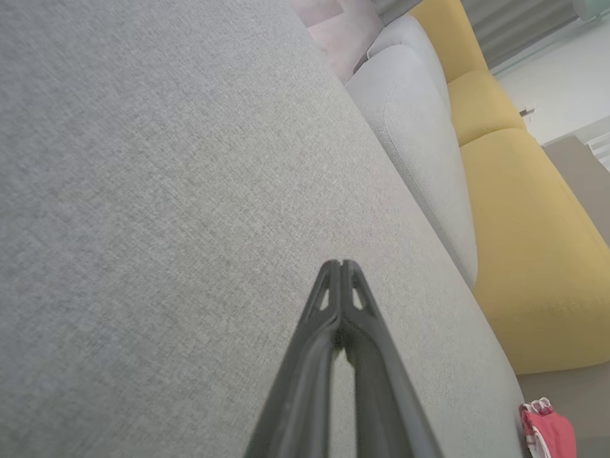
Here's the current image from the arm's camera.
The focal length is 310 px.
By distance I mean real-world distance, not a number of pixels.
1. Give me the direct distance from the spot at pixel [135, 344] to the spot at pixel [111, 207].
Approx. 55 mm
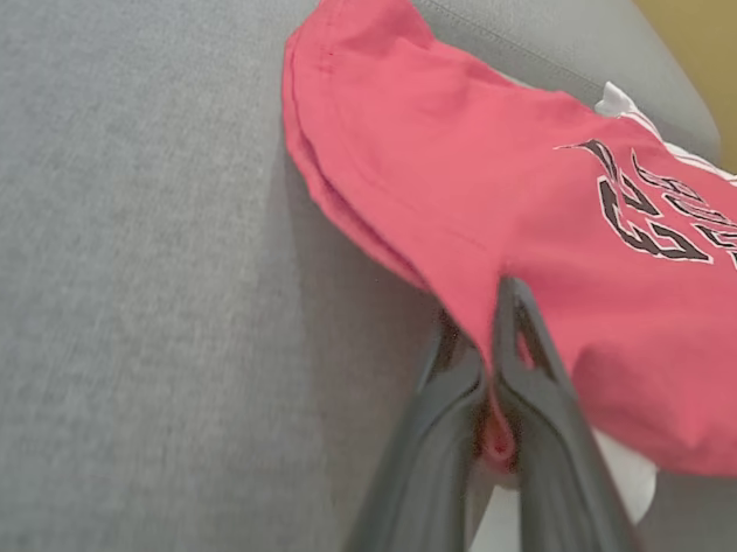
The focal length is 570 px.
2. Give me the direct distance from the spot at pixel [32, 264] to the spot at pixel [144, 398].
Approx. 48 mm
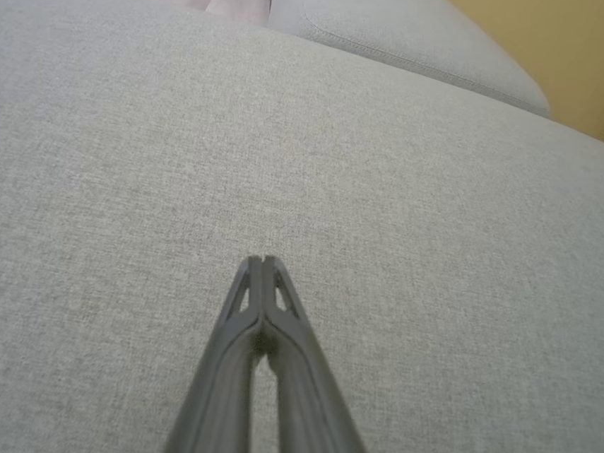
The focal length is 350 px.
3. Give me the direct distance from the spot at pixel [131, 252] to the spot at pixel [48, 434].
Approx. 74 mm
